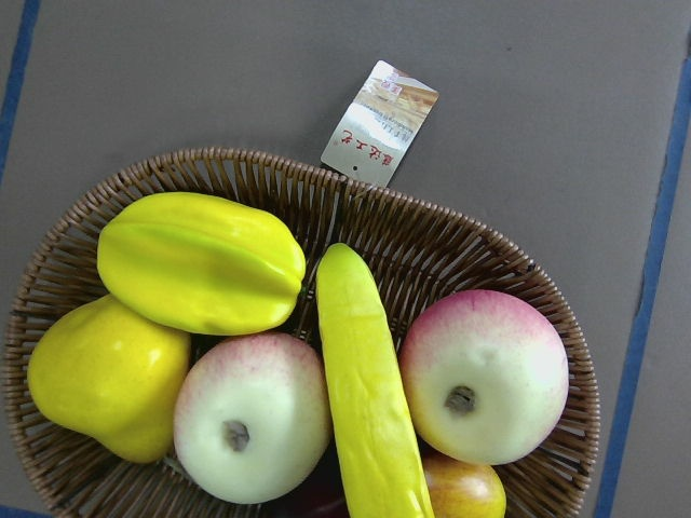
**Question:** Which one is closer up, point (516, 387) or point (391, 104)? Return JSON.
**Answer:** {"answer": "point (516, 387)"}

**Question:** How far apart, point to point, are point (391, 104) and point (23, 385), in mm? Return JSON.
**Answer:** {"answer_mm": 254}

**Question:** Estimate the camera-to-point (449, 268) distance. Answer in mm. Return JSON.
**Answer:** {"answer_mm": 282}

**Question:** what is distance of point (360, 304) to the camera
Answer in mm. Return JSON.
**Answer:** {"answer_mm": 241}

